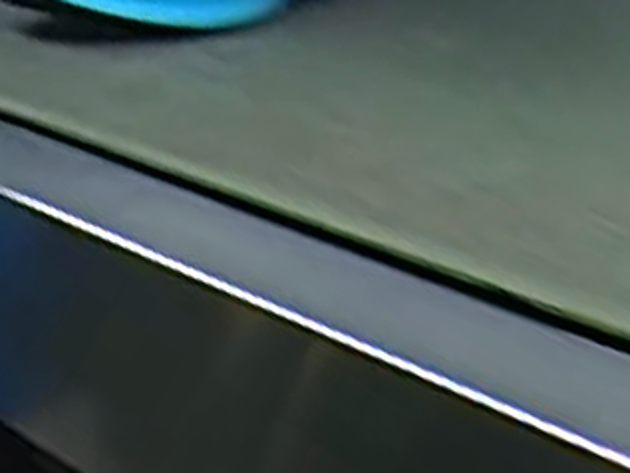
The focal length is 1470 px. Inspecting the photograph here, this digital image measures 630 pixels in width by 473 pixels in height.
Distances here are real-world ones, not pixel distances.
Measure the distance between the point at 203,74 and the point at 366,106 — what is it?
86 mm

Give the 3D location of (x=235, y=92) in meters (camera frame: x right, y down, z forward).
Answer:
(-0.032, -0.058, 0.596)

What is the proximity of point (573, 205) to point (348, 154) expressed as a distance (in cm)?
9.2

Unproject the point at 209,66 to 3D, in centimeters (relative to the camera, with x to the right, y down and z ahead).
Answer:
(-4.5, -7.2, 63.5)

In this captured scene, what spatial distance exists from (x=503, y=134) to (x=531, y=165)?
3.3cm

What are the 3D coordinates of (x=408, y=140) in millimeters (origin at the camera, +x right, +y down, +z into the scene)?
(34, -35, 527)

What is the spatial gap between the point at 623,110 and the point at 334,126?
0.108 metres

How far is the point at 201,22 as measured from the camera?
67.8cm

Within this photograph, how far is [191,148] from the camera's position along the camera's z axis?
1.795 ft

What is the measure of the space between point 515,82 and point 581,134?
7.0cm

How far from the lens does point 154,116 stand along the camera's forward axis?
1.889 feet

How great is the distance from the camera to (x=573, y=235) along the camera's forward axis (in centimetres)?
44.1

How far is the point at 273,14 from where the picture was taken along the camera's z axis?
0.706 metres

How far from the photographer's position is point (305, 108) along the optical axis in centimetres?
57.0

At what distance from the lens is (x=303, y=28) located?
0.688 meters

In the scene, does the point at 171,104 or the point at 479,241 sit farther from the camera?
the point at 171,104

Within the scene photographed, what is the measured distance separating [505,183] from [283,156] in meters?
0.086

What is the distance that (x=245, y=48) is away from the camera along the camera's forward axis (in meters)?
0.659

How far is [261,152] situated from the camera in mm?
528
